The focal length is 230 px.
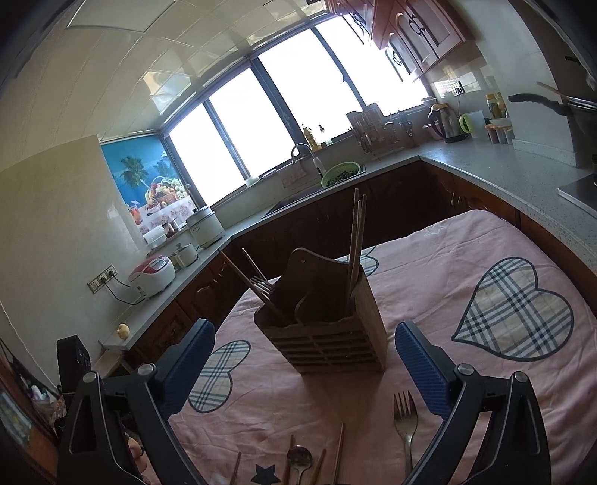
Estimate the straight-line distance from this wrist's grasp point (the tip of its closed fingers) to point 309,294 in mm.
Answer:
147

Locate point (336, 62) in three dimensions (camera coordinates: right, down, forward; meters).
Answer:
(0.267, -1.552, 1.354)

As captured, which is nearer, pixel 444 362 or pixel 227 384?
pixel 444 362

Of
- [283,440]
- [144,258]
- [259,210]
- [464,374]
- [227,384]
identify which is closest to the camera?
[464,374]

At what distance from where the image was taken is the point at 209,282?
4.200 ft

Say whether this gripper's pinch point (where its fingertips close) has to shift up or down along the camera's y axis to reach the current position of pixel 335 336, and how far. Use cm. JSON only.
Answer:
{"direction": "down", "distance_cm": 5.7}

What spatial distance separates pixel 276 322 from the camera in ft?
0.97

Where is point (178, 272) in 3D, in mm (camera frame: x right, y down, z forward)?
(-833, 112, 1373)

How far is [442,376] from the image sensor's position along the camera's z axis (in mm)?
65

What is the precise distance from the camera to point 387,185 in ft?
3.84

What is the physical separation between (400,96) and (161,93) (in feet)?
6.52

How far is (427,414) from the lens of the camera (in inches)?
6.97

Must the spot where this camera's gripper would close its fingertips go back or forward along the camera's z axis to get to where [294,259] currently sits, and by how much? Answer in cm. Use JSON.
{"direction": "forward", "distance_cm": 16.2}

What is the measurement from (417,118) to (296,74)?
3.427 ft

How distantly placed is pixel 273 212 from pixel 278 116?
2.940 feet

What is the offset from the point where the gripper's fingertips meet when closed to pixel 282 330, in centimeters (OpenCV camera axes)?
(-2.7, 5.6, 14.4)

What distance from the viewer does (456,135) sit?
3.099ft

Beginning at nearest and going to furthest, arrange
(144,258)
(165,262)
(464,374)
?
(464,374), (165,262), (144,258)

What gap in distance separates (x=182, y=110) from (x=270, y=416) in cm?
254.9

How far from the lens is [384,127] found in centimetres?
133.5

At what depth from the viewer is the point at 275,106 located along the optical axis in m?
1.63

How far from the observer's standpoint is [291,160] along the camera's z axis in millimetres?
1751

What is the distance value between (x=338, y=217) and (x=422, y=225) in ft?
1.68

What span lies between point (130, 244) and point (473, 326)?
186.0 centimetres

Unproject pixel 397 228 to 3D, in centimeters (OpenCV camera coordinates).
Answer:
(55.9, -15.6, 127.2)

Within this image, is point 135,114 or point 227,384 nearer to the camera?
point 227,384

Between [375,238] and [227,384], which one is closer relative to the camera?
[227,384]
